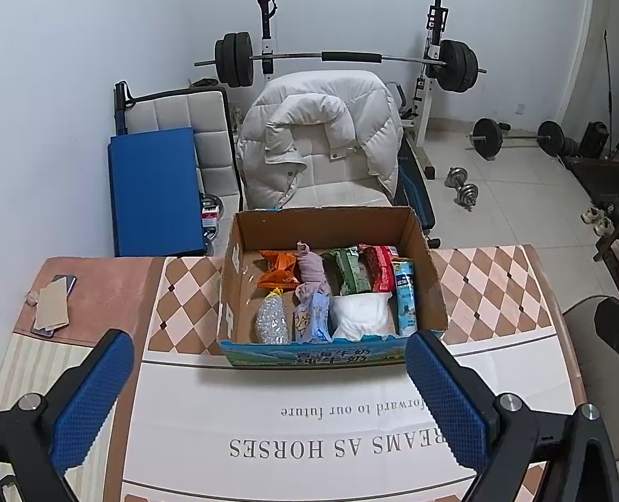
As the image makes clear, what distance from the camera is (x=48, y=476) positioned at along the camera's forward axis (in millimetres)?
40

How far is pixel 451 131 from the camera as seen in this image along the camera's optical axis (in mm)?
2259

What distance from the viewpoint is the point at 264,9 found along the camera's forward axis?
134.9cm

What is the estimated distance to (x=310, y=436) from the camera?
0.445m

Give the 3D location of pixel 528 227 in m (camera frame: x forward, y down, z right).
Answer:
(1.682, -0.127, 1.345)

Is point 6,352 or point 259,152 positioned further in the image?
point 259,152

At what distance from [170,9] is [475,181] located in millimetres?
2034

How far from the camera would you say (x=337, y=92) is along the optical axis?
1.001 m

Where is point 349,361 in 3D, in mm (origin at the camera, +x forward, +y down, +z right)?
(506, 176, 66)

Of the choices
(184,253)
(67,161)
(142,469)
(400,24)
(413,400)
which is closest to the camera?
(142,469)

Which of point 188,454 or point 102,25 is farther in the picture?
point 102,25

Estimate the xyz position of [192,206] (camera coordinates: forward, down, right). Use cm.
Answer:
(98.8, -13.9, -36.6)

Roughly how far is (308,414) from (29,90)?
0.893m

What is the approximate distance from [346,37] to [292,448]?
2008 millimetres

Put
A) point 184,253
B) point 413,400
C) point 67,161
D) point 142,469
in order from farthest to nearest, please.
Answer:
point 184,253, point 67,161, point 413,400, point 142,469

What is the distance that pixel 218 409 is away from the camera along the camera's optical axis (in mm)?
463

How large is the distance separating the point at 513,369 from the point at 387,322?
282 millimetres

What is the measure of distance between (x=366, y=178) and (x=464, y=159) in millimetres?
1267

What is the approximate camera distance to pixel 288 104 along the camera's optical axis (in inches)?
38.09

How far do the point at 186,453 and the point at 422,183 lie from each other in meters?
1.670

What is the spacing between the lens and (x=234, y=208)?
1162 mm

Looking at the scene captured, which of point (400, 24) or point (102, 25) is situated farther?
point (400, 24)

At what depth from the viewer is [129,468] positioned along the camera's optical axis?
0.376 metres
